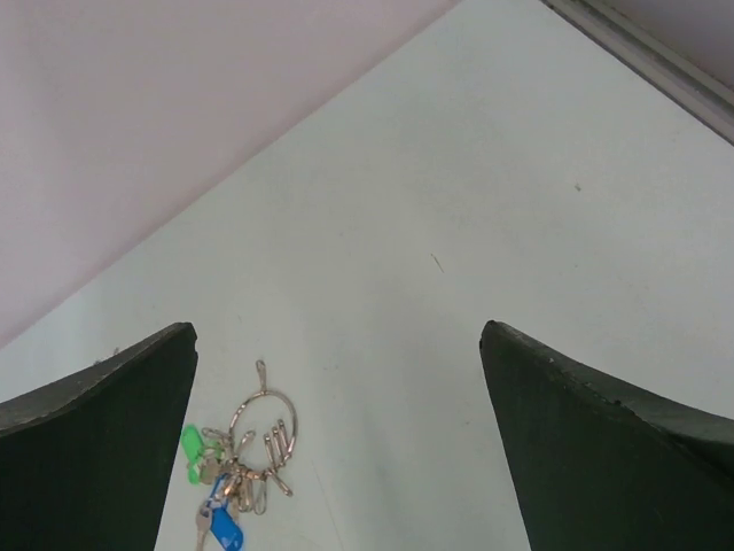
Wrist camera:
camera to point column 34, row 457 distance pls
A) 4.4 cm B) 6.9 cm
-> B)
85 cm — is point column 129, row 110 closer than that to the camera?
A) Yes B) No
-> A)
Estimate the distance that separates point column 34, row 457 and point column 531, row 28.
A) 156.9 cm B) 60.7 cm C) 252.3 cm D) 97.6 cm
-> B)
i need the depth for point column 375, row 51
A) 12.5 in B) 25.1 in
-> B)
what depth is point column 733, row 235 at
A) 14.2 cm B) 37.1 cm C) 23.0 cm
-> B)
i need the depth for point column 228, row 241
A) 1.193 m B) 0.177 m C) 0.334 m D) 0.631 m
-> D)
